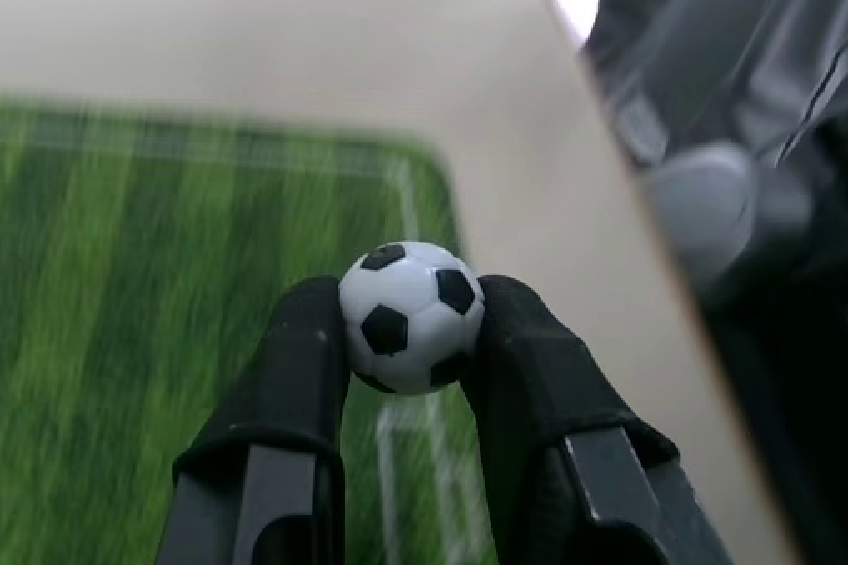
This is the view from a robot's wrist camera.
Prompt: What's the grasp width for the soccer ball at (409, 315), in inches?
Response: It's about 0.7in across.

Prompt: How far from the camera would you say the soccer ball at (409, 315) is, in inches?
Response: Around 3.3in.

